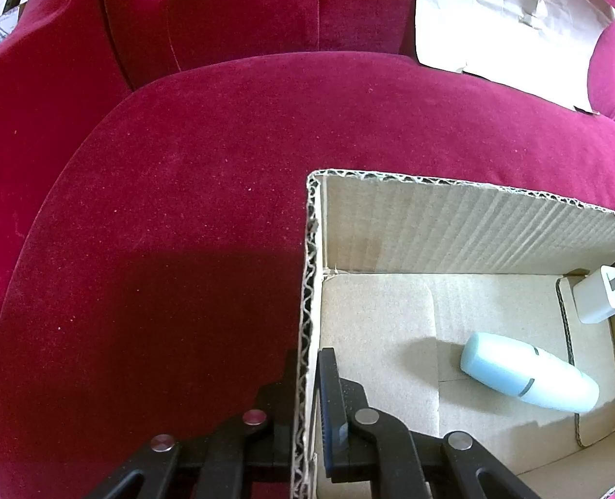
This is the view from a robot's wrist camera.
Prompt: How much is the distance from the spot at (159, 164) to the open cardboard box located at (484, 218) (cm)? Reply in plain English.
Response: The estimated distance from the open cardboard box located at (484, 218) to the spot at (159, 164) is 22.6 cm.

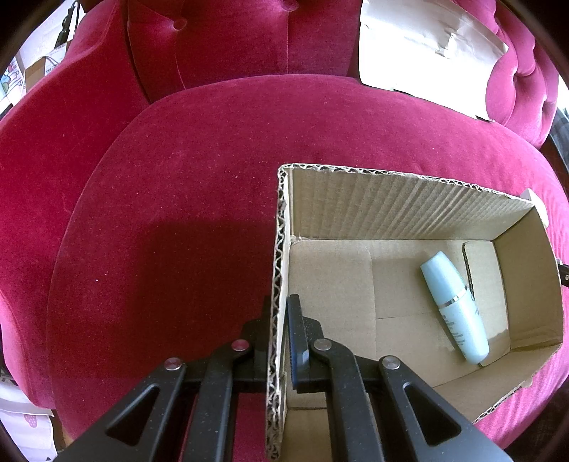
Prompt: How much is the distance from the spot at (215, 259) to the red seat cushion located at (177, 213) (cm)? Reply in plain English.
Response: The estimated distance from the red seat cushion located at (177, 213) to the spot at (215, 259) is 5.9 cm.

